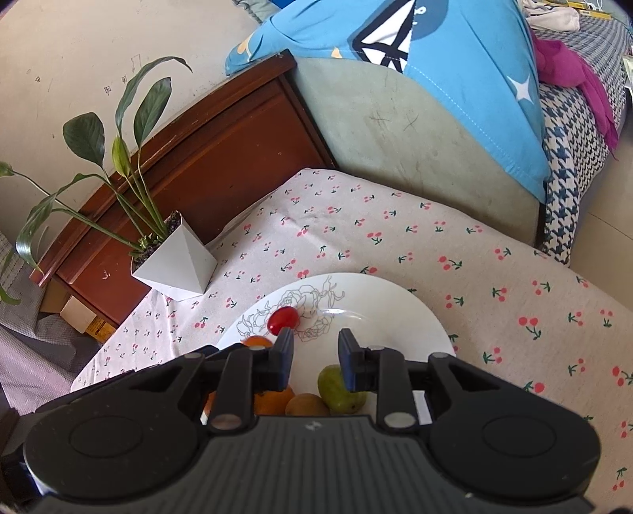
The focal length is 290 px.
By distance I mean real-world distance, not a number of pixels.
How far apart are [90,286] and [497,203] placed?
0.533 m

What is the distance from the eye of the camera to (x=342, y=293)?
0.227m

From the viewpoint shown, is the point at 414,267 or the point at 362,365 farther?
the point at 414,267

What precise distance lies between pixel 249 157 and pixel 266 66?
13.6cm

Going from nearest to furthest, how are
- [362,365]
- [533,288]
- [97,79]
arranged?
1. [362,365]
2. [533,288]
3. [97,79]

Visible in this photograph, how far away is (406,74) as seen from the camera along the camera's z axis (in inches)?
7.96

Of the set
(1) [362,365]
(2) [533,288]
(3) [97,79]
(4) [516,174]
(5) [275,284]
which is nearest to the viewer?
(1) [362,365]

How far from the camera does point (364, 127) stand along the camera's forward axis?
0.331m

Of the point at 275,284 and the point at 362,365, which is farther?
the point at 275,284

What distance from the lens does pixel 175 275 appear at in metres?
0.324

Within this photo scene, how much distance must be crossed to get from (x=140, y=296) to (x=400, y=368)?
17.33 inches

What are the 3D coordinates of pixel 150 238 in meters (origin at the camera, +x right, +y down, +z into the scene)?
(-0.197, -0.033, 0.320)

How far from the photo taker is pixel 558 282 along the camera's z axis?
5.87 inches

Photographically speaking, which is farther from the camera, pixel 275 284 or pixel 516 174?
pixel 275 284

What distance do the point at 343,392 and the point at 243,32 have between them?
0.836 metres

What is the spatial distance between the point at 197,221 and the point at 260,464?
1.328 feet

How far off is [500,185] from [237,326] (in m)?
0.267

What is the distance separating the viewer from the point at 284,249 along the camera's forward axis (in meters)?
0.328

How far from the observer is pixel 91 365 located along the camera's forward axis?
1.239 feet

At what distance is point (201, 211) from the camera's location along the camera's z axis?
1.311ft

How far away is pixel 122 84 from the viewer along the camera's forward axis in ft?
1.719

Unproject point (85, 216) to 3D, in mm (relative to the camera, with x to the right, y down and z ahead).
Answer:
(-297, -64, 298)

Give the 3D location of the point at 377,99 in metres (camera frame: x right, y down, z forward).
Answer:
(0.068, -0.174, 0.269)
